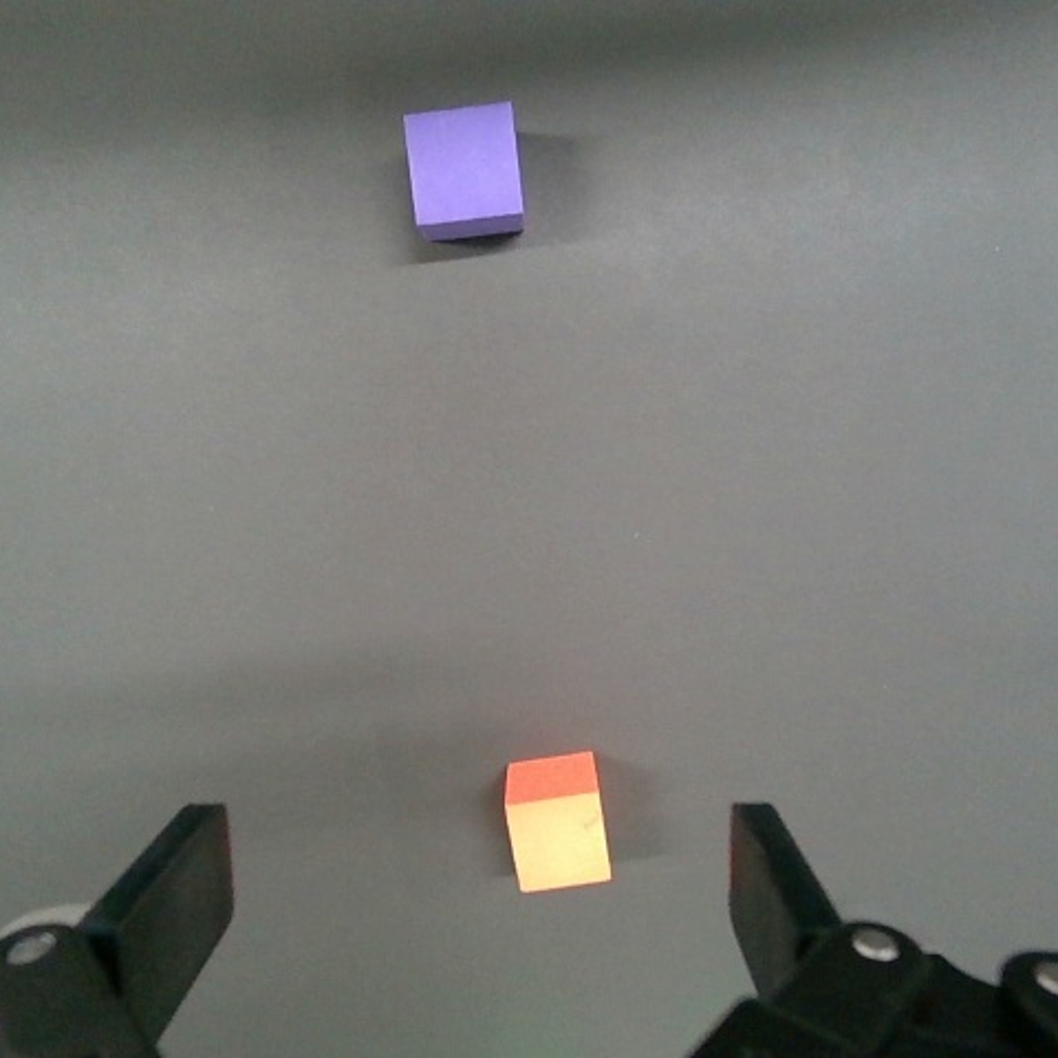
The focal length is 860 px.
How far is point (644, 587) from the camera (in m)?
0.571
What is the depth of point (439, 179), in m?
0.471
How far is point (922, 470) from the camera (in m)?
0.554
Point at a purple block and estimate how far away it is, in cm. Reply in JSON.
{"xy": [466, 168], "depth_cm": 47.0}
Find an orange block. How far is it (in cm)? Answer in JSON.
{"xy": [556, 821], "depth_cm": 53.9}
